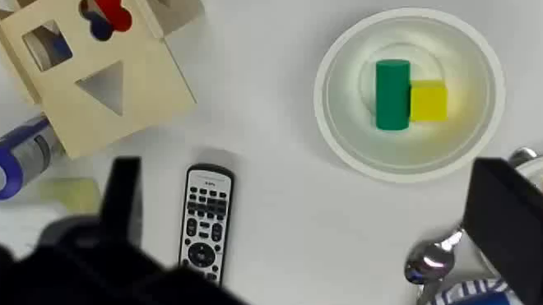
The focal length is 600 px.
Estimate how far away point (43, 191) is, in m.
0.679
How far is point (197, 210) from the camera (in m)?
0.639
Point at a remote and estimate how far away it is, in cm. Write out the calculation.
Position in the image: (208, 178)
Edges: (183, 220), (228, 226)
Span in pixels = sqrt((228 - 183)**2 + (226 - 220)**2) = 45 px
Physical span ~ 4.8 cm
Distance from the camera = focal length * physical span / span in pixels = 600 * 4.8 / 45 = 64.0 cm
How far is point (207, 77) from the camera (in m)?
0.617
